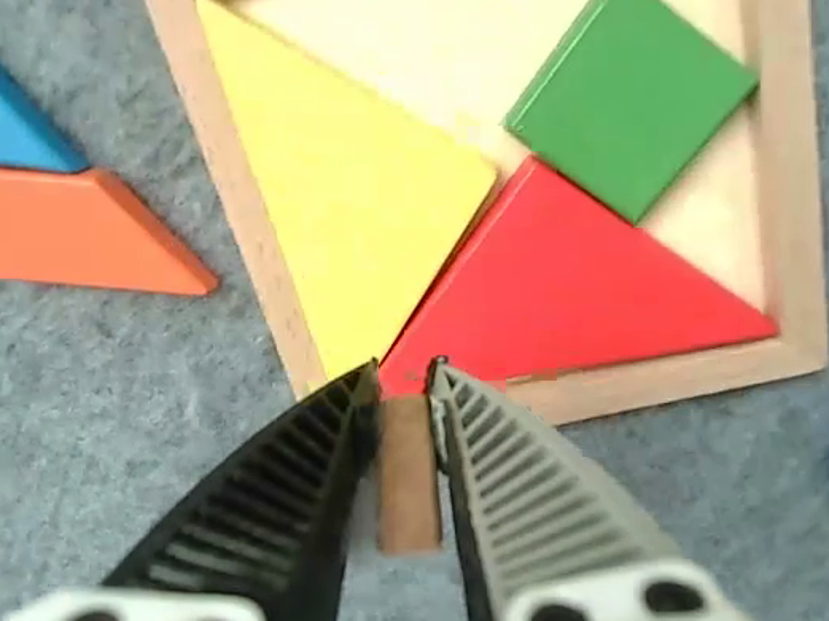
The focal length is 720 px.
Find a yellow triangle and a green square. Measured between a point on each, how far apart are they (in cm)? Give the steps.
Yellow triangle: pixel (344, 198), depth: about 14.8 cm
Green square: pixel (634, 93), depth: about 13.9 cm
Gap in the image plane: about 6.0 cm
Depth gap = 14.8 - 13.9 = 0.9 cm
Total distance = sqrt(gap in the image plane^2 + depth gap^2) = sqrt(6.0^2 + 0.9^2) = 6.1 cm
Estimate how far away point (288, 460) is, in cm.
10.2
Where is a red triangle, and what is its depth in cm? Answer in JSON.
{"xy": [572, 287], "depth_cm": 15.5}
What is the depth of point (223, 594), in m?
0.078
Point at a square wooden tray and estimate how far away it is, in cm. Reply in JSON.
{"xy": [786, 137], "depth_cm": 14.2}
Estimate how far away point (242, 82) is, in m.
0.142
